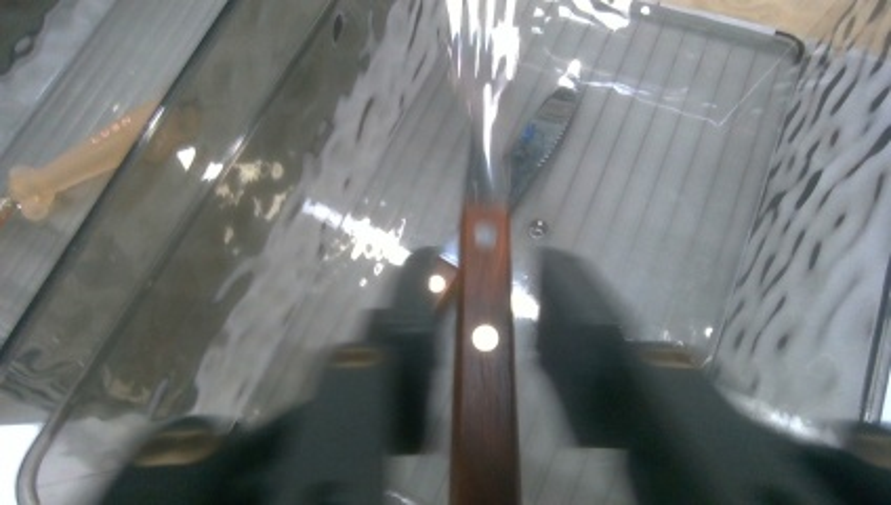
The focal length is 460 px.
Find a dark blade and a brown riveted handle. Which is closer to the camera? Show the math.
Dark blade: at (541, 131), depth ≈ 19.9 cm
Brown riveted handle: at (484, 400), depth ≈ 8.5 cm
Depths: 8.5 < 19.9
Answer: brown riveted handle
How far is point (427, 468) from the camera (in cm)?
16.1
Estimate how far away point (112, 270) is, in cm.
12.7
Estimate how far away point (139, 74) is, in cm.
22.9
